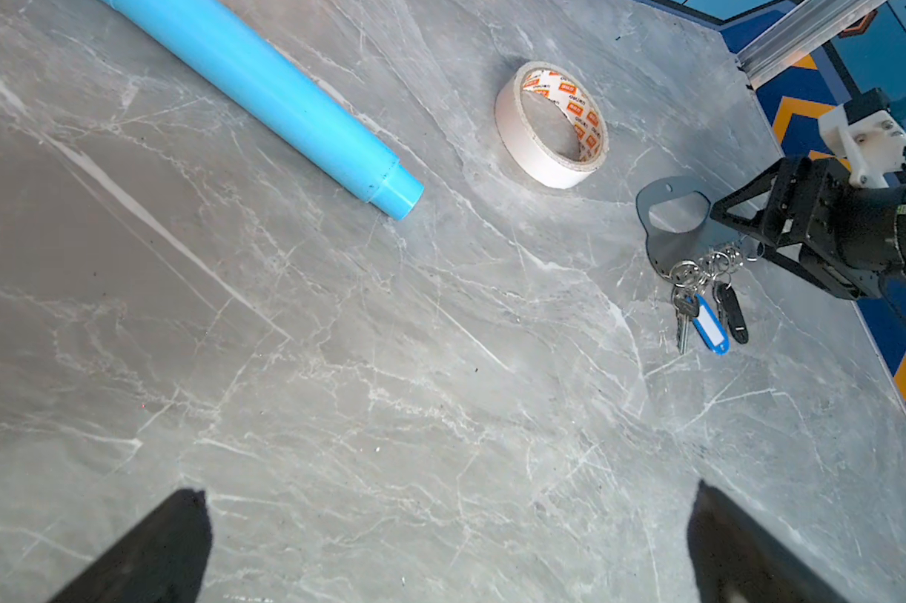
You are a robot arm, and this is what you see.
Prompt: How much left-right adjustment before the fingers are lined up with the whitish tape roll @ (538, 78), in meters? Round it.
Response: About 0.08 meters to the right, I think.

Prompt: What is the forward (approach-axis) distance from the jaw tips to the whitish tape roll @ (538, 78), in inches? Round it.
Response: I'd say 14 inches.

